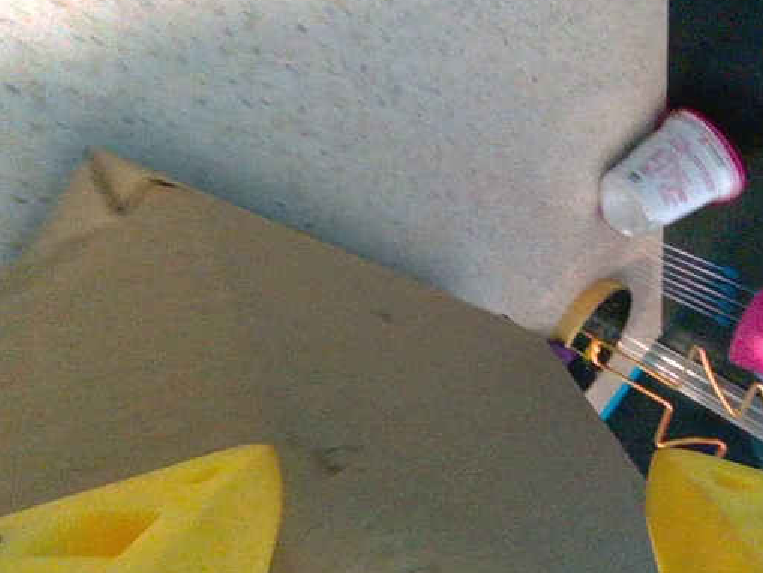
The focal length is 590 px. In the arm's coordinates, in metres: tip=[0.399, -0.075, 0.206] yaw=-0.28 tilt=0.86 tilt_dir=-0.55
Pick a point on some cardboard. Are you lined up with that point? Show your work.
Cardboard: pixel (170, 326)
Spot straight below the gripper: (40, 128)
Error right in the picture ≈ -0.008 m (measured parallel to the ground, though from here the point appears right of the landing spot)
Error up in the picture ≈ -0.027 m
Picture right, in the arm's axes = (cos(yaw), sin(yaw)) = (cos(-0.28), sin(-0.28)) = (0.961, -0.276)
Picture up, in the arm's axes = (-sin(yaw), cos(yaw)) = (0.276, 0.961)
Move = error right × picture right + error up × picture up = -0.008 × (0.961, -0.276) + (-0.027) × (0.276, 0.961) = (-0.015, -0.024) m
New position = tip + move = (0.399, -0.075) + (-0.015, -0.024) = (0.384, -0.099) m
Distance to move = √((-0.015)² + (-0.024)²) = 0.028 m
Lined up (within 0.02 m)? 0.028 ≥ 0.02, so no
